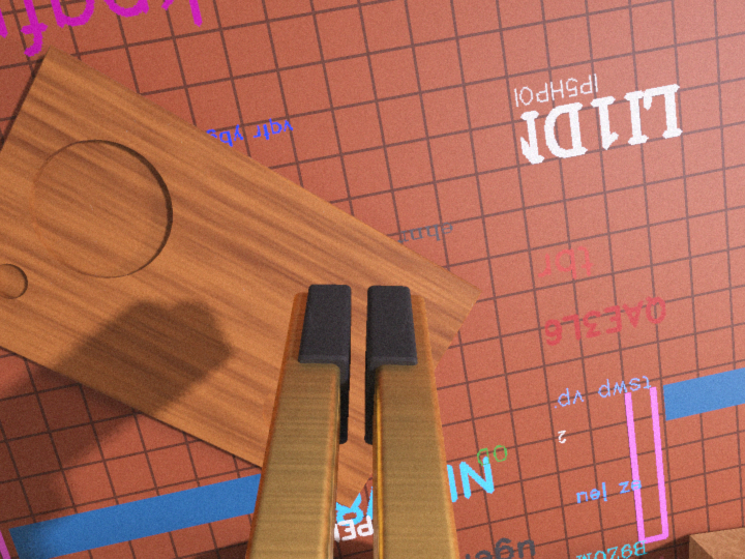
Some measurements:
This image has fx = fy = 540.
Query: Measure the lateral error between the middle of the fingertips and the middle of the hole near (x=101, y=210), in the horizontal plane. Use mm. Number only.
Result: 78
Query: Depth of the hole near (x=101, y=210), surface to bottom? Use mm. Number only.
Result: 3
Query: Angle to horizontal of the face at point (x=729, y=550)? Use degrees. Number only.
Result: 90
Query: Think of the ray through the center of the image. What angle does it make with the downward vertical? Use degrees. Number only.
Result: 12
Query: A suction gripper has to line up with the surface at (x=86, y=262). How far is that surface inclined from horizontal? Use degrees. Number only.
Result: 0
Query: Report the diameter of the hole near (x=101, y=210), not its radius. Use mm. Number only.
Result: 43
